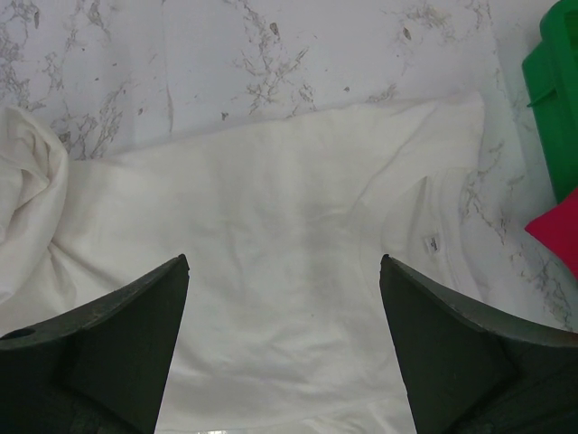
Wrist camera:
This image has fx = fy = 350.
Query: Which horizontal side of the green tray at (x=551, y=67) does the robot's hand occupy in the photo?
Result: left
Query: Judging by the image, which way, down or up, should the white t-shirt at (x=284, y=212) go to reach the green tray at (x=551, y=67)?
Result: up
Query: In the wrist camera image, does the green tray at (x=551, y=67) need to be moved right or left to be at the white t-shirt at (x=284, y=212)?
Result: left
